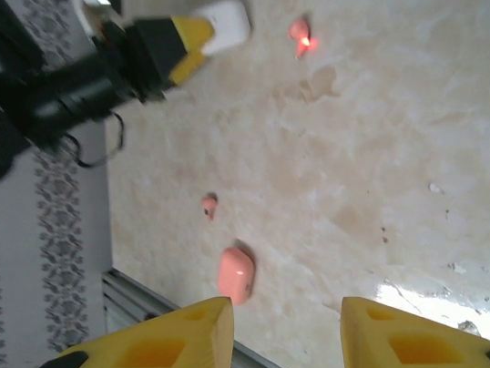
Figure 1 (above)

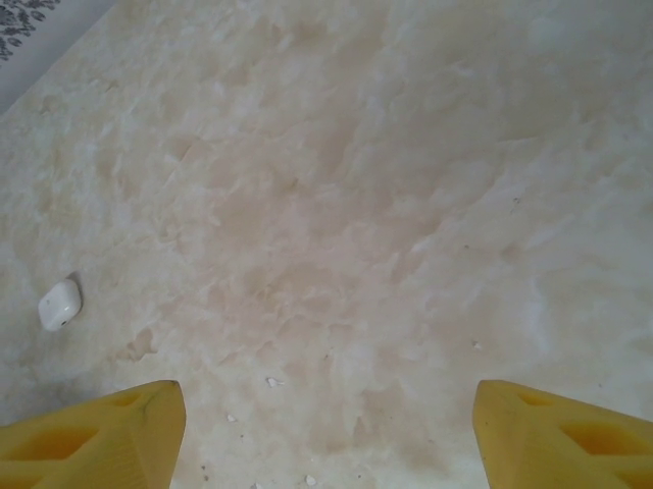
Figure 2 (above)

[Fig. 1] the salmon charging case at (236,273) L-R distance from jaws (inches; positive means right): -2.0
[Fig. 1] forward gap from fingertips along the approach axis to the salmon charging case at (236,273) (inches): 8.9
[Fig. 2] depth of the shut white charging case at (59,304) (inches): 17.1
